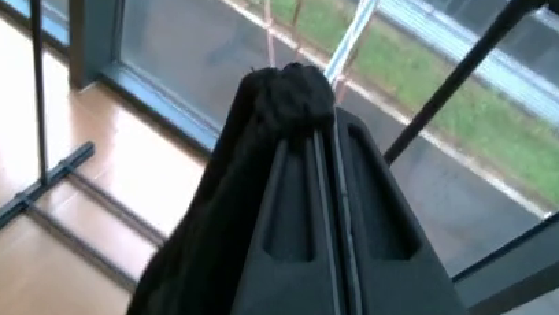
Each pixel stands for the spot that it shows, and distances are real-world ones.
distance from the spot at <26, 292> to the spot at <74, 137> is roughly 0.52 metres
The spot at <541, 129> sits 1.06 metres from the camera.
The spot at <403, 80> lies at a distance from the spot at <265, 60> of about 0.43 metres.
The vector from the spot at <502, 241> to the spot at <541, 129> has a length of 0.40 metres.
In this image, the depth of the spot at <74, 137> is roughly 1.48 metres.
